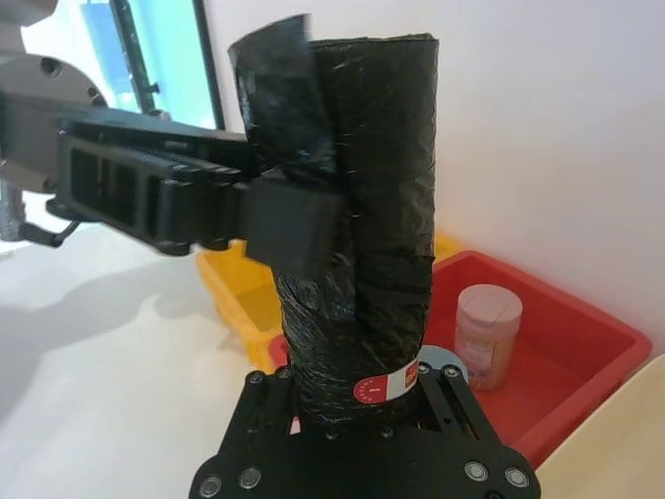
At what distance from the camera does pixel (80, 306) appear? 50.6 cm
From the camera's viewpoint, is pixel (162, 468) closer in than pixel (309, 310)? No
closer one? pixel (167, 483) / pixel (391, 371) Pixel (391, 371)
what is distance between pixel (167, 483) and pixel (80, 306) 29.3 cm
